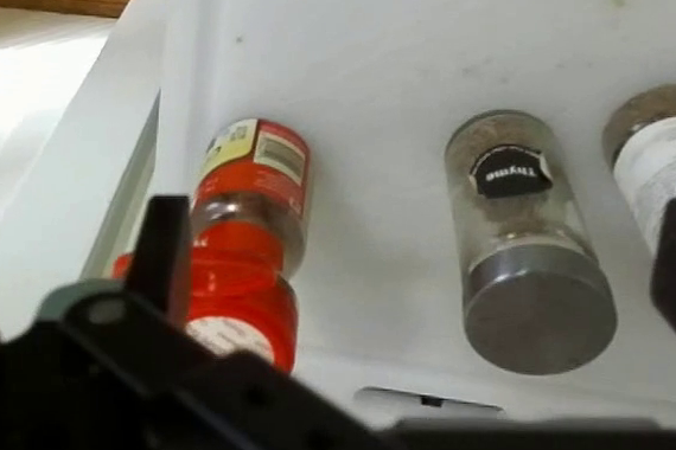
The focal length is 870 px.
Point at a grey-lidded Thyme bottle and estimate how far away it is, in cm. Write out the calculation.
Pixel: (537, 300)
Opposite edges: (458, 250), (584, 235)
Apparent size = sqrt((584 - 458)^2 + (250 - 235)^2) = 127 px
True size ≈ 3.8 cm
Distance from the camera = focal length * true size / apparent size = 870 * 3.8 / 127 = 26.0 cm
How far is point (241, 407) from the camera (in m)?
0.089
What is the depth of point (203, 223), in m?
0.292
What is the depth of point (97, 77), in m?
0.953
